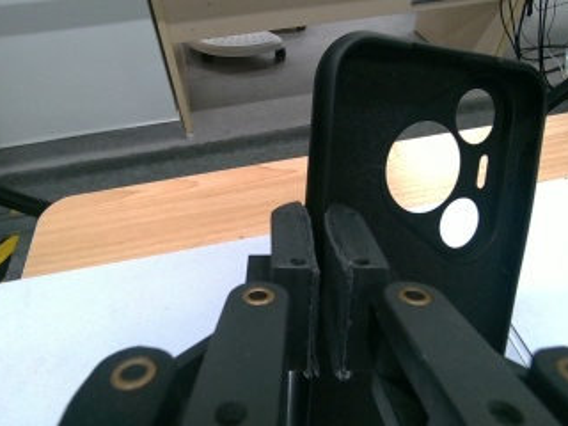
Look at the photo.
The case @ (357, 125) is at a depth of 13 centimetres.
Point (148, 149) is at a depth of 135 centimetres.
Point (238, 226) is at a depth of 29 centimetres.
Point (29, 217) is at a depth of 116 centimetres.
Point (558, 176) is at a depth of 33 centimetres.
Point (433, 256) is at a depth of 16 centimetres.
